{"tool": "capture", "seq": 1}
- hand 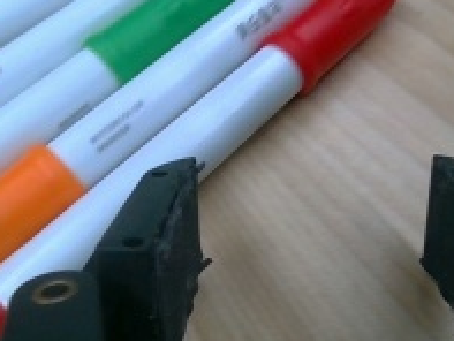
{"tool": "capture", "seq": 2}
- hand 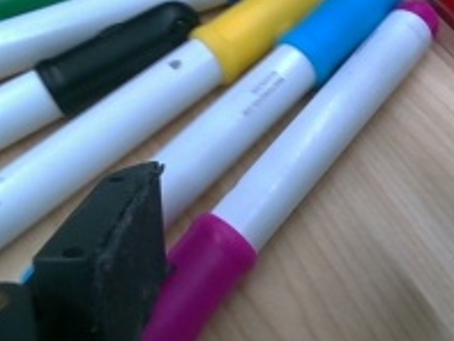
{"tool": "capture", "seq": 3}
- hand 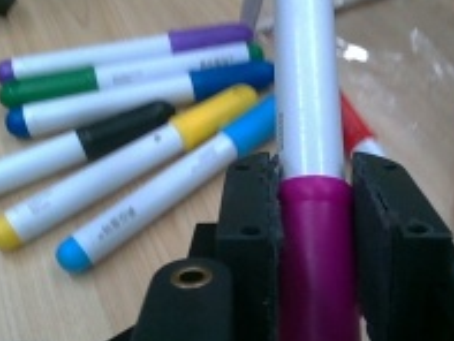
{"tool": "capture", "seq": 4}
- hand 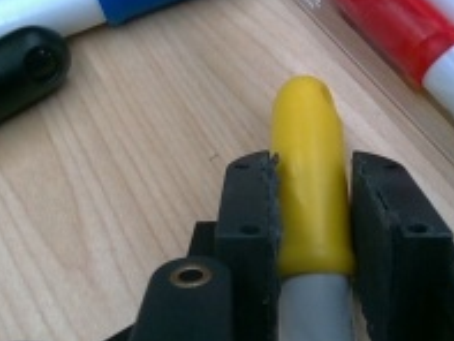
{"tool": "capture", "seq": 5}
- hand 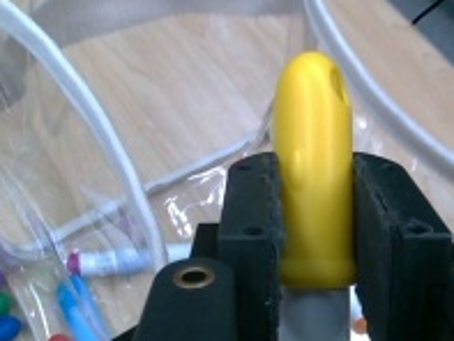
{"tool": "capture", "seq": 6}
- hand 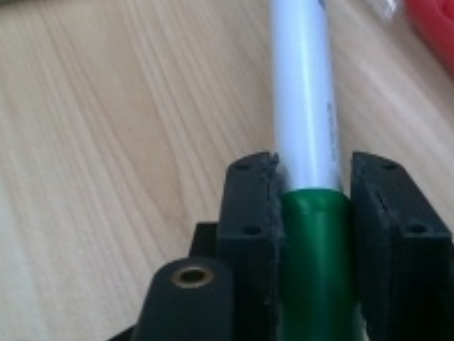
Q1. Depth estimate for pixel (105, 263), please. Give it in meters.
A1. 0.13 m

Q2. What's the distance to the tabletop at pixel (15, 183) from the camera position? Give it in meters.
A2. 0.14 m

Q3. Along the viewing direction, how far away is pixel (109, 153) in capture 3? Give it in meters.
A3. 0.24 m

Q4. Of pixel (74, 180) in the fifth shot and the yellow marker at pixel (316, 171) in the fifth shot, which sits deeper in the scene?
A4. Pixel (74, 180) in the fifth shot

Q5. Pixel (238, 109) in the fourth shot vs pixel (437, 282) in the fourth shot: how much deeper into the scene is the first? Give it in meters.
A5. 0.06 m

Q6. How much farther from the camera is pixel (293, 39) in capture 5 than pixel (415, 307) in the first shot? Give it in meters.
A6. 0.33 m

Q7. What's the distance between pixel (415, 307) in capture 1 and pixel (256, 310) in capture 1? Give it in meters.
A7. 0.03 m

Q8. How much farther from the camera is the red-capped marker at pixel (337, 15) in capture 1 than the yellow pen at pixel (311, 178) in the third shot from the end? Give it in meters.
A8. 0.04 m

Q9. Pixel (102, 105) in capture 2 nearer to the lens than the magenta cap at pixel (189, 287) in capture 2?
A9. No

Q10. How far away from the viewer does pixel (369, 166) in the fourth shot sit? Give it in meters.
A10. 0.09 m

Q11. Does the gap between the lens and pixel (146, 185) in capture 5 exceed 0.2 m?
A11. Yes

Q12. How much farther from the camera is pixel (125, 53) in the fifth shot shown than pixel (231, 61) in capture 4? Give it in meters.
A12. 0.28 m

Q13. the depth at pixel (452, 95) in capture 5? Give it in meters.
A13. 0.42 m

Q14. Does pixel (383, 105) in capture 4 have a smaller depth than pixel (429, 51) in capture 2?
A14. Yes

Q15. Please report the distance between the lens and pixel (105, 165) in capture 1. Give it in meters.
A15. 0.12 m

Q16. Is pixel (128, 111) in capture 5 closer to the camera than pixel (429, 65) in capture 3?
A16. No

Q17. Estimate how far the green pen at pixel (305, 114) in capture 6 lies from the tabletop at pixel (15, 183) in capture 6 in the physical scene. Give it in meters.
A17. 0.09 m

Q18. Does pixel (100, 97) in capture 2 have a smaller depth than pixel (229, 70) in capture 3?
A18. Yes

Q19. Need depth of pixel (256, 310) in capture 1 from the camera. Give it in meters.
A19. 0.11 m

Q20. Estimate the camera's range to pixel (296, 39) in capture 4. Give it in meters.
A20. 0.14 m

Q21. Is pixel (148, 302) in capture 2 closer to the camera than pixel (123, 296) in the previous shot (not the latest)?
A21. Yes

